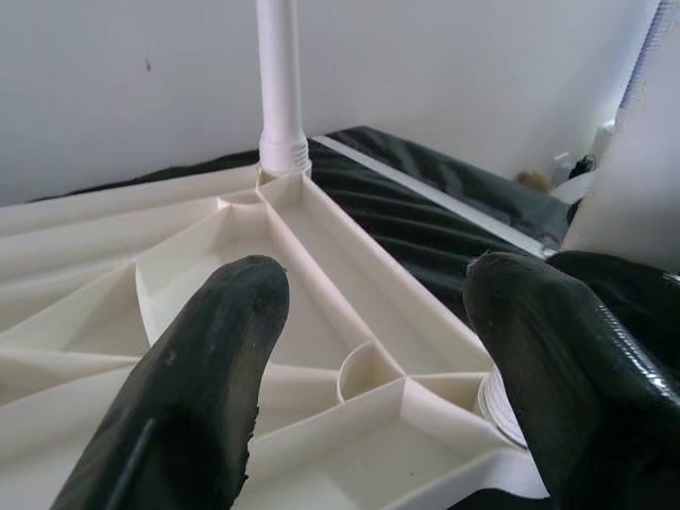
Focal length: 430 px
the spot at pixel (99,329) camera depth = 26 cm
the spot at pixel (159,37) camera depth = 41 cm
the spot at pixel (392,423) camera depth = 20 cm
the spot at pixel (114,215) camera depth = 33 cm
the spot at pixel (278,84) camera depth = 36 cm
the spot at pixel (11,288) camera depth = 29 cm
